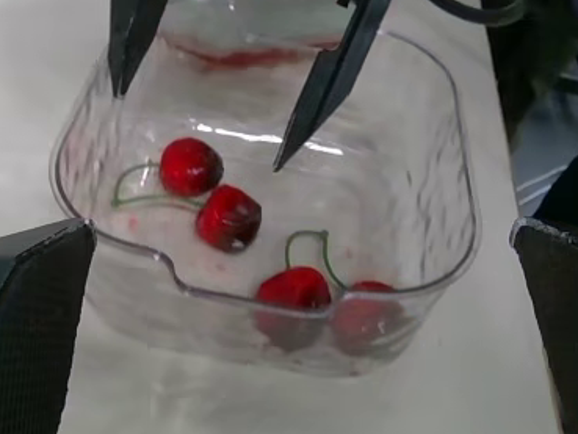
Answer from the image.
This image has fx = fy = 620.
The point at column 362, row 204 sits 31.7cm from the camera.
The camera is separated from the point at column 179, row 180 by 29.4cm.
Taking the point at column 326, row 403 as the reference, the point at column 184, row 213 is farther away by 4.8cm.
